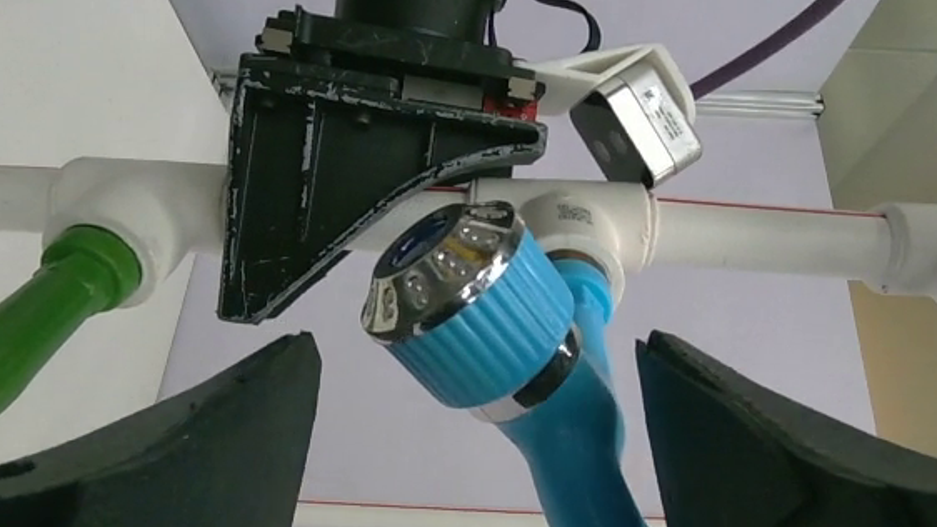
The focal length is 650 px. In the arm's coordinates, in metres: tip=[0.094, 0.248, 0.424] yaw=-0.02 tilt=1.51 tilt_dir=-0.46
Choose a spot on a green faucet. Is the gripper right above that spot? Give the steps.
Green faucet: at (14, 326)
Going straight down, the gripper lands: left of the image
Offset right in the image ≈ 0.000 m
Offset up in the image ≈ -0.019 m
Image right, in the arm's axes = (cos(yaw), sin(yaw)) = (cos(-0.02), sin(-0.02)) = (1.000, -0.020)
Image up, in the arm's axes = (-sin(yaw), cos(yaw)) = (0.020, 1.000)
Move = offset right * image right + offset up * image up = 0.000 * (1.000, -0.020) + (-0.019) * (0.020, 1.000) = (0.000, -0.019) m
New position = tip + move = (0.094, 0.248) + (0.000, -0.019) = (0.094, 0.229) m
Distance to move = sqrt(0.000^2 + (-0.019)^2) = 0.019 m
Lined up (within 0.02 m)? 0.019 < 0.02, so yes
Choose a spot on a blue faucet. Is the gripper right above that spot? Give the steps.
Blue faucet: at (514, 351)
Going straight down, the gripper lands: left of the image
Offset right in the image ≈ -0.002 m
Offset up in the image ≈ 0.023 m
Image right, in the arm's axes = (cos(yaw), sin(yaw)) = (cos(-0.02), sin(-0.02)) = (1.000, -0.020)
Image up, in the arm's axes = (-sin(yaw), cos(yaw)) = (0.020, 1.000)
Move = offset right * image right + offset up * image up = -0.002 * (1.000, -0.020) + 0.023 * (0.020, 1.000) = (-0.002, 0.023) m
New position = tip + move = (0.094, 0.248) + (-0.002, 0.023) = (0.092, 0.271) m
Distance to move = sqrt((-0.002)^2 + 0.023^2) = 0.023 m
Lined up (within 0.02 m)? 0.023 >= 0.02, so no
